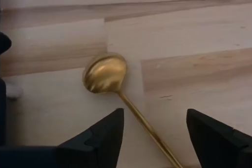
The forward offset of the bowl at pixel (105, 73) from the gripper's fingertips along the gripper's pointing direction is 0.021 m.
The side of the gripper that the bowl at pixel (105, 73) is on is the left.
